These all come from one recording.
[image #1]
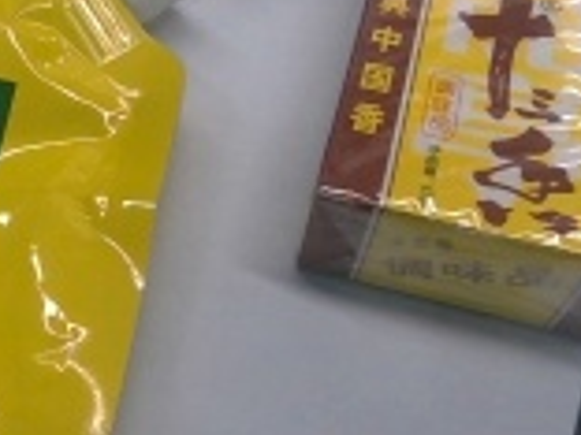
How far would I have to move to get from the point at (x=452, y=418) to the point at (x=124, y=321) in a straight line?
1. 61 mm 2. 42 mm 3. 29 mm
1

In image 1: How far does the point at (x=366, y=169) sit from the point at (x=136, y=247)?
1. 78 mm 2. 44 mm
2

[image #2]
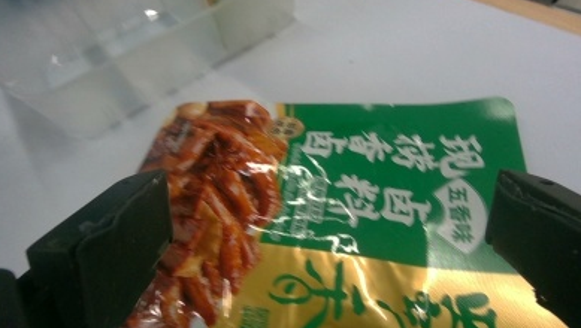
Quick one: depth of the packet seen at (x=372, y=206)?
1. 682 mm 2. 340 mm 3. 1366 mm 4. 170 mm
4

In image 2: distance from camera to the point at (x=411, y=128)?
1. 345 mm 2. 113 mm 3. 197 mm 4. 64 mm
3

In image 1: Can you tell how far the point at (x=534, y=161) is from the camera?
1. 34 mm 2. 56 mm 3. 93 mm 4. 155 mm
4

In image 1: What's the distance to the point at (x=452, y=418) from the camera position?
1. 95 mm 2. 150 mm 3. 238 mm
2

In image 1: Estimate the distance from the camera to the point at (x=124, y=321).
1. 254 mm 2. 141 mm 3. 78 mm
2

